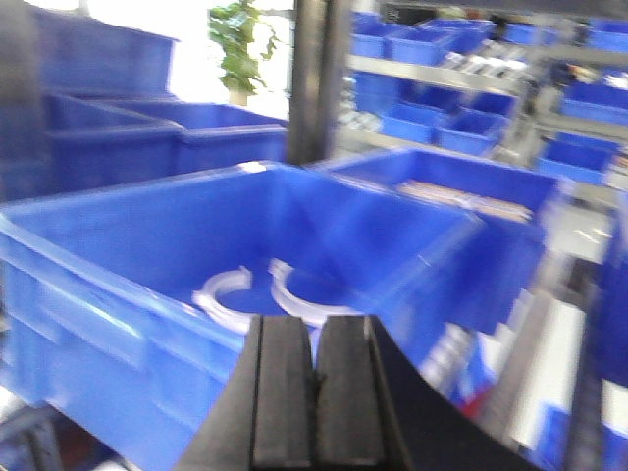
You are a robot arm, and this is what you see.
1. Which has the larger distance to the camera, the large blue bin at (109, 285) or the spot at pixel (242, 256)?
The spot at pixel (242, 256).
2. Measure how far the large blue bin at (109, 285) and the spot at pixel (510, 294) are from each other. Measure in cm. Roughly is fine.
~51 cm.
3. Taking the spot at pixel (362, 349) as the closer one, how much farther is the spot at pixel (337, 312), in cm? Roughly is fine.
~56 cm.
4. Looking at this photo, what's the depth of the spot at pixel (156, 160), in cm? Roughly is fine.
~81 cm.
5. Is the spot at pixel (21, 220) more distant from the camera than 100 cm?
No.
